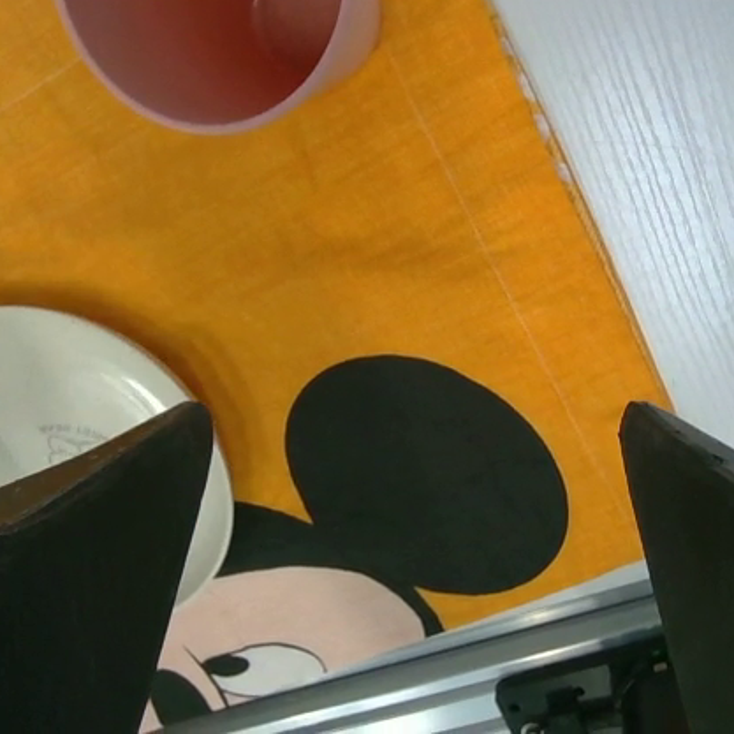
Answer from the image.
If a tool sits on the left side of the pink cup seen at x=217, y=4 in the camera's view and pushes it sideways, will the pink cup seen at x=217, y=4 move away from the gripper? no
From the camera's view, which side of the pink cup seen at x=217, y=4, left or right, is nearer to the gripper? right
